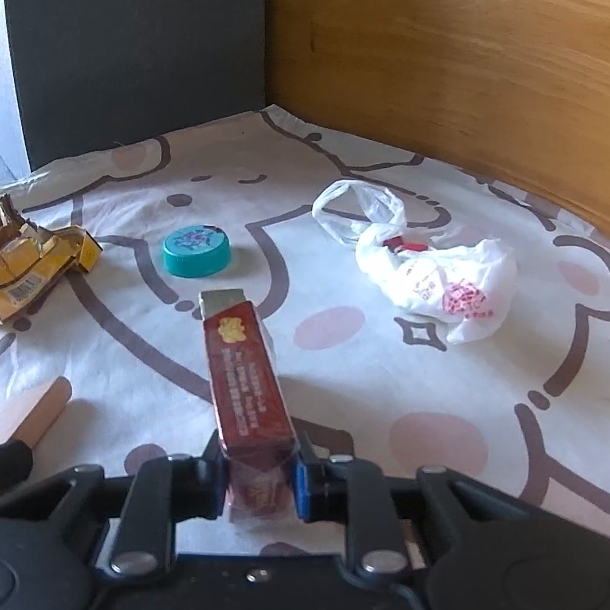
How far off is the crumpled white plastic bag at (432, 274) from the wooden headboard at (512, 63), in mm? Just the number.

304

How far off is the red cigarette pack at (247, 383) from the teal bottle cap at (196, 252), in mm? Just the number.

176

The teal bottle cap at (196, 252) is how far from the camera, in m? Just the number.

0.284

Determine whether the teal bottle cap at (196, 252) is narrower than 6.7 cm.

Yep.

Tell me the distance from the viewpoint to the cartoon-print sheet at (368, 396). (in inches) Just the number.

8.1

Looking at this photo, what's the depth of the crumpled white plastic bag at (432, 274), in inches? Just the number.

7.7

